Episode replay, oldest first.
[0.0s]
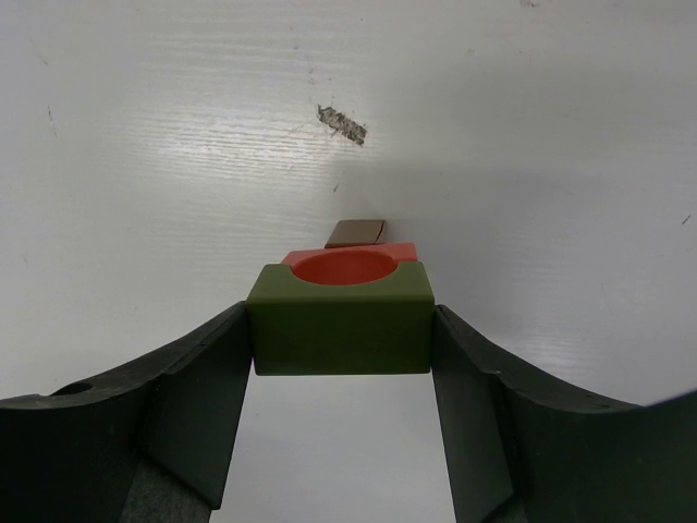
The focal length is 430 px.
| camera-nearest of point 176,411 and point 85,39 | point 176,411 |
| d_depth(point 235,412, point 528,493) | 6 centimeters |
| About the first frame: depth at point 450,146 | 24 centimeters |
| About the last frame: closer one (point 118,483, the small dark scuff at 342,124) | point 118,483 |
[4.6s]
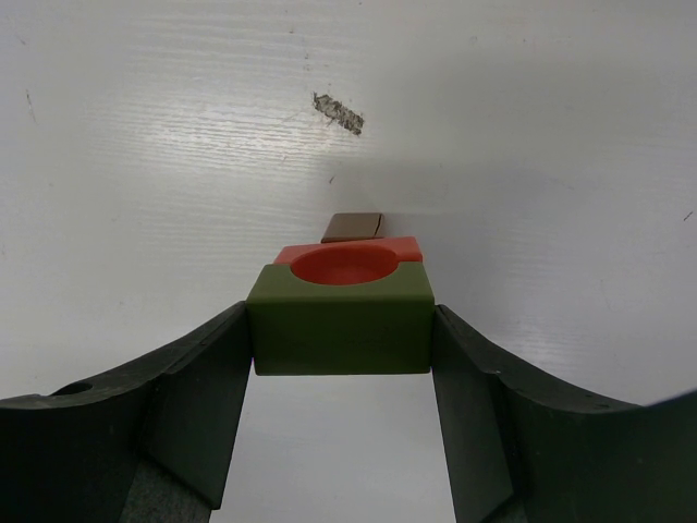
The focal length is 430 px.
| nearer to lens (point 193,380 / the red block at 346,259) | point 193,380 |
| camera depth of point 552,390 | 8 centimeters |
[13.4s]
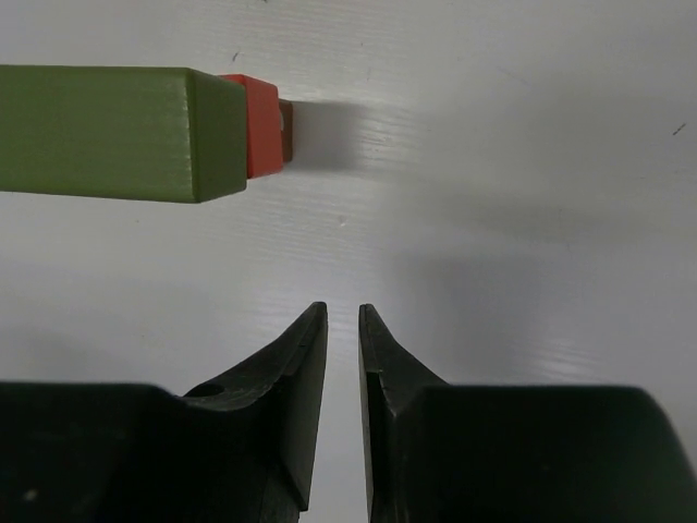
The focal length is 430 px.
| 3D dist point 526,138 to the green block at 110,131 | 17 centimeters |
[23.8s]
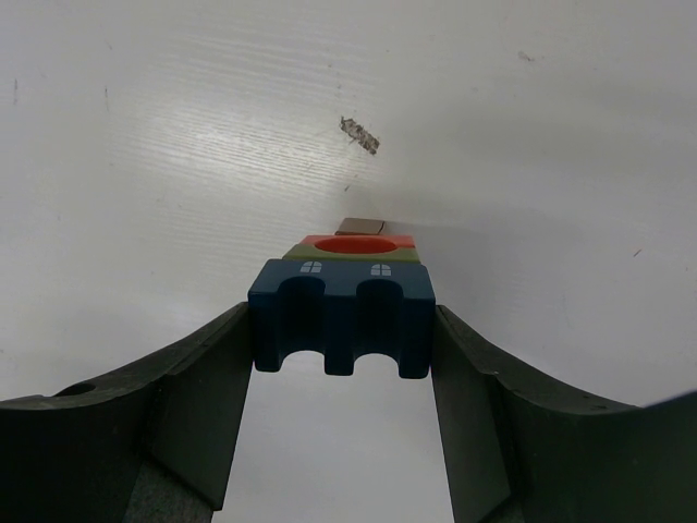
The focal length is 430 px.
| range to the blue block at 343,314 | 13 centimeters |
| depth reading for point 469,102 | 28 centimeters |
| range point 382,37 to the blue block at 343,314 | 21 centimeters |
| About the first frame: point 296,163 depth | 25 centimeters |
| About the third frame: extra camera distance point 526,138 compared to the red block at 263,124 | 5 centimeters |
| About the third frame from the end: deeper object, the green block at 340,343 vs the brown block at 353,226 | the brown block |
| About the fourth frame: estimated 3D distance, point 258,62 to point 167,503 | 26 centimeters |
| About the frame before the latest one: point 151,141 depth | 10 centimeters |
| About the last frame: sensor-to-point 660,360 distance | 31 centimeters |
